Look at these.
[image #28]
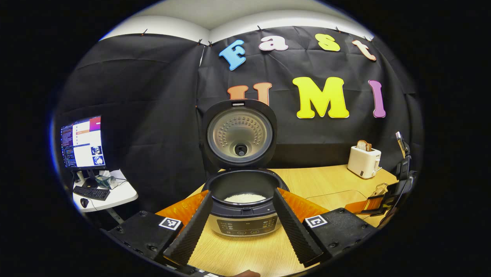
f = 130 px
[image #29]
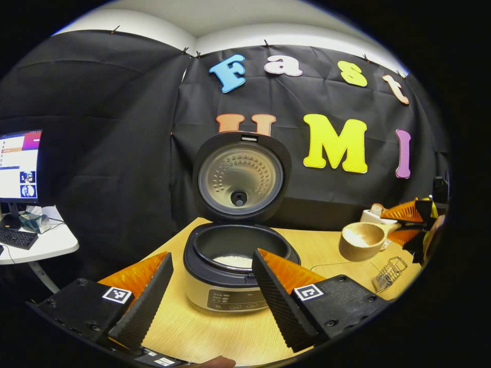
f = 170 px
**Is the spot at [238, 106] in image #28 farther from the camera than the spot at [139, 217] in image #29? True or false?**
false

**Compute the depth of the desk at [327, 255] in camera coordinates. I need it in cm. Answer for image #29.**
approx. 48.2 centimetres

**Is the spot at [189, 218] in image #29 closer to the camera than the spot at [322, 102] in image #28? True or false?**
false

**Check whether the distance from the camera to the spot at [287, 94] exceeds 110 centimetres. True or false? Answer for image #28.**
false

